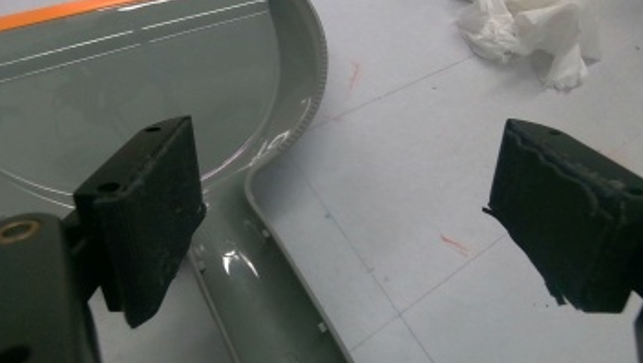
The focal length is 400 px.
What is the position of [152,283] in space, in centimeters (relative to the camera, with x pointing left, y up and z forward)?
(3.4, -2.0, 7.9)

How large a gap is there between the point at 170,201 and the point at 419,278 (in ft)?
0.373

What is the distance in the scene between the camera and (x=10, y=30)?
18.6cm

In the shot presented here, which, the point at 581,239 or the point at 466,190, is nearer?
the point at 581,239

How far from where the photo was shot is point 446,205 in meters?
0.185

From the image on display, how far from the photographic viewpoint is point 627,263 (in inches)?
2.88

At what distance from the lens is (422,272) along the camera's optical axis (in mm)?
167

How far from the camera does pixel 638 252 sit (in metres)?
0.072

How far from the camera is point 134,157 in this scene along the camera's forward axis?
3.23 inches

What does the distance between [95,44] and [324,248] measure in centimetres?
15.4

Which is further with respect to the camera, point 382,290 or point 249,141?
point 249,141

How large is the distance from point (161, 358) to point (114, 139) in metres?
0.096

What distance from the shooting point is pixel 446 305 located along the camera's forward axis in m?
0.162

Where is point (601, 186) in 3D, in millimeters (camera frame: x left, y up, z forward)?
(-53, -1, 73)

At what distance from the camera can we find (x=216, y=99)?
194mm

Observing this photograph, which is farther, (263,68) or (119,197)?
(263,68)

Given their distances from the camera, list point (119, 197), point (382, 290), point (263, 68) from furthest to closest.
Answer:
point (263, 68)
point (382, 290)
point (119, 197)

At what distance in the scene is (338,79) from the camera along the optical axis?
21.1 cm

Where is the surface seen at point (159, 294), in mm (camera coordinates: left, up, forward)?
(33, -23, 81)

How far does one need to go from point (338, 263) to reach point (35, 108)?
152mm

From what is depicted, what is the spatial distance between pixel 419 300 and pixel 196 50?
0.164 metres

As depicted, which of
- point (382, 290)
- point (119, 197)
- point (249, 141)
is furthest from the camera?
point (249, 141)

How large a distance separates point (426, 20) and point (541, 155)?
186 mm
